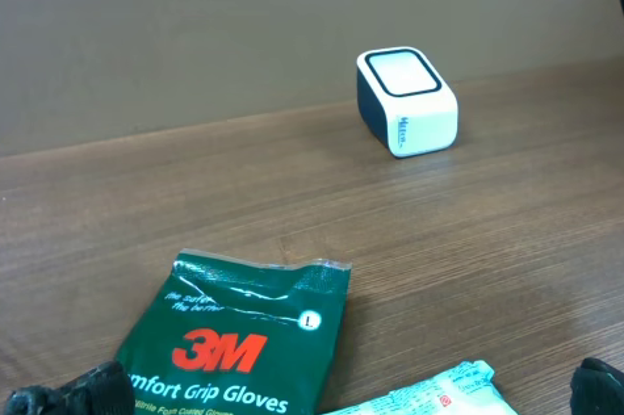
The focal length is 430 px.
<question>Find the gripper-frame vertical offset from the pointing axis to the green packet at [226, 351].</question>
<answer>down: 10.8 cm</answer>
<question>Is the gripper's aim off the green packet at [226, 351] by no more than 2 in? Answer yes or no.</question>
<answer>no</answer>
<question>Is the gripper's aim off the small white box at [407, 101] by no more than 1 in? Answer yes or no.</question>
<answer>no</answer>
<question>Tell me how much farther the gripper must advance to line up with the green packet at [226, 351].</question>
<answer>about 13.1 cm</answer>
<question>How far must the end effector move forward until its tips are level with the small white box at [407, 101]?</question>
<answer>about 40.6 cm</answer>
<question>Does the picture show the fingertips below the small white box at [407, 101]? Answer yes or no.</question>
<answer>yes</answer>
